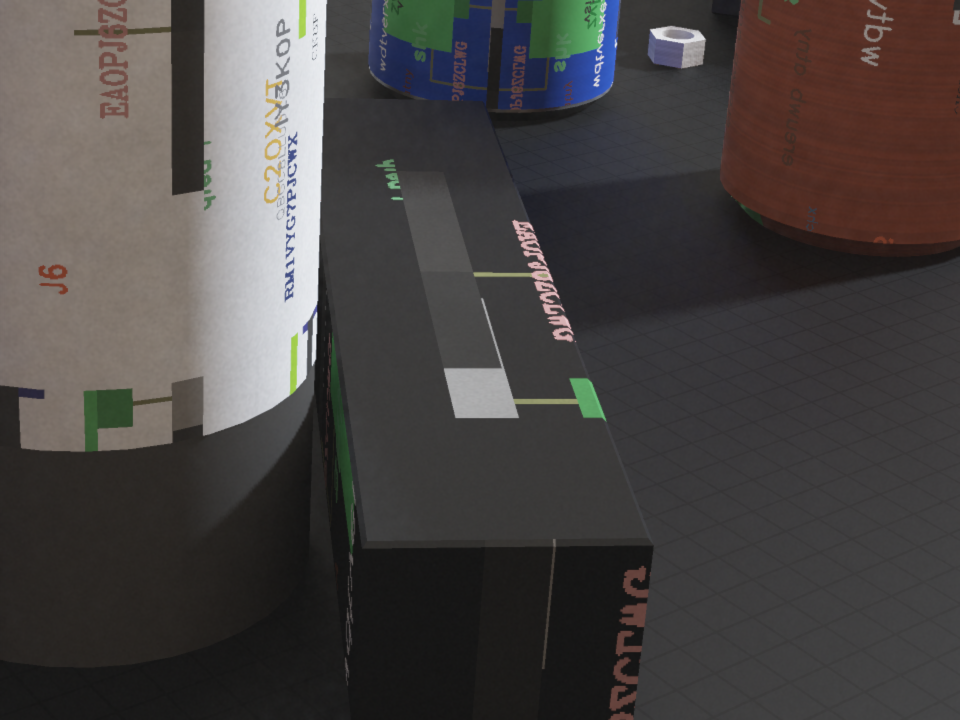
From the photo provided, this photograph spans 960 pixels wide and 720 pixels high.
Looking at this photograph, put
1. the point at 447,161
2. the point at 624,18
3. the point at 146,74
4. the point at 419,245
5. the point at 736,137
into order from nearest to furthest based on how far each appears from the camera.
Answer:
the point at 146,74
the point at 419,245
the point at 447,161
the point at 736,137
the point at 624,18

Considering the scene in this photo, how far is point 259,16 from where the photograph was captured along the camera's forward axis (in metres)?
0.290

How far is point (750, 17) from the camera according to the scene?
498 millimetres

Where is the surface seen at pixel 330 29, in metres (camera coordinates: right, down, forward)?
(-0.048, -0.107, 0.646)

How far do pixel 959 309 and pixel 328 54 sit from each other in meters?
0.234

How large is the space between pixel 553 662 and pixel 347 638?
36 millimetres

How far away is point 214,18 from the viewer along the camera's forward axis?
0.284m

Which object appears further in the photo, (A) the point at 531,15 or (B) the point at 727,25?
(B) the point at 727,25

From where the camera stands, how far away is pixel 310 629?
33.7cm

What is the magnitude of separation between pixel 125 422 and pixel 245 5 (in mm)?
66

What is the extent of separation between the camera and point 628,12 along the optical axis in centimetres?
68.6

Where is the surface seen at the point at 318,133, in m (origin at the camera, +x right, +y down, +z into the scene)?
(-0.026, -0.036, 0.318)

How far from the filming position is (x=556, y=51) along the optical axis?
567 mm

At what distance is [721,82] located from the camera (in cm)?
62.2

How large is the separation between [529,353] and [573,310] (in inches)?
4.24

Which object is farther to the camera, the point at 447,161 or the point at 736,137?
the point at 736,137

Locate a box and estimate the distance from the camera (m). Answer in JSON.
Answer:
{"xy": [463, 438], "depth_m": 0.324}

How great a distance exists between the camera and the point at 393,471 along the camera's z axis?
313 mm
